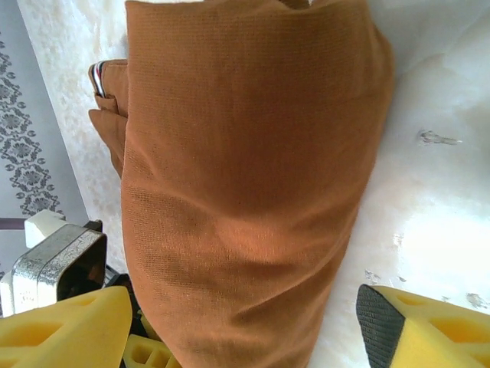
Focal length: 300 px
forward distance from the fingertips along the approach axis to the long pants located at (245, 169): 2.0 centimetres
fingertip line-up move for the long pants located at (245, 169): Left by 0.0 centimetres / up by 3.6 centimetres
